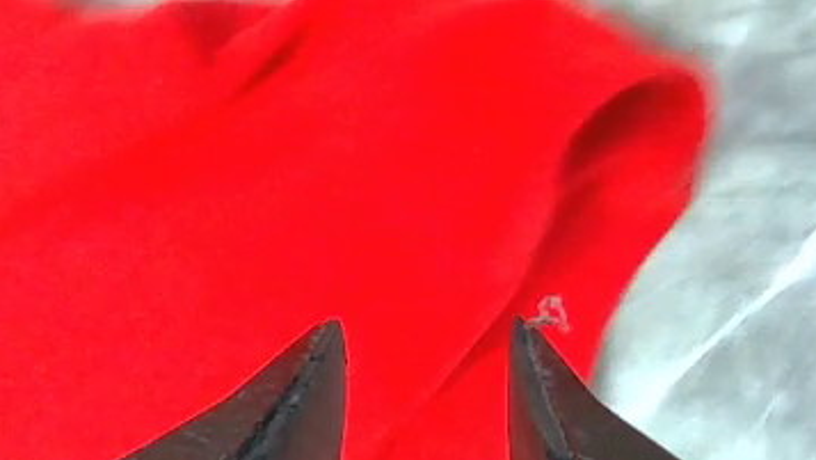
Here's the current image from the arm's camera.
how far sideways is the red cloth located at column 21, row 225 from the tool tip
Use centimeters.
Answer:
left: 11.1
Forward distance along the gripper's pointing direction, fingertips to the red cloth? Use centimeters.
Answer:
7.2
